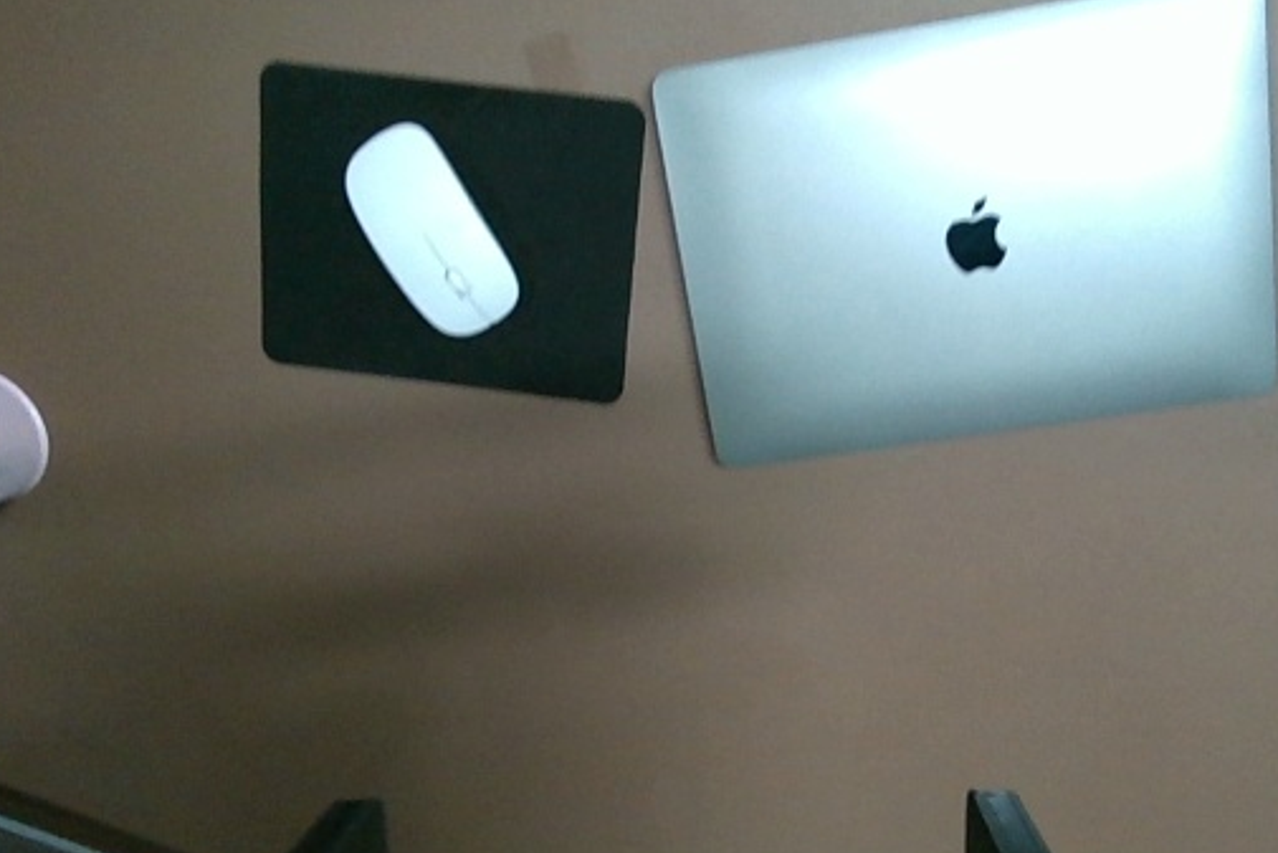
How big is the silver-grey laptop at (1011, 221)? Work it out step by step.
Real span ≈ 30.1 cm
Endpoints: (688, 276), (1269, 179)
Apparent span = √((1269 − 688)² + (276 − 179)²) = 589 px
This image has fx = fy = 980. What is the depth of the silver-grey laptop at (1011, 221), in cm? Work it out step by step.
Depth = focal length × real span / apparent span = 980 × 30.1 / 589 = 50.1 cm
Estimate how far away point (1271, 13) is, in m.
0.478
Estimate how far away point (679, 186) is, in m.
0.510
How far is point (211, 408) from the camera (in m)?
0.563
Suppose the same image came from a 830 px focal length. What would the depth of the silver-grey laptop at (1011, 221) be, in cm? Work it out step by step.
Depth = focal length × real span / apparent span = 830 × 30.1 / 589 = 42.4 cm
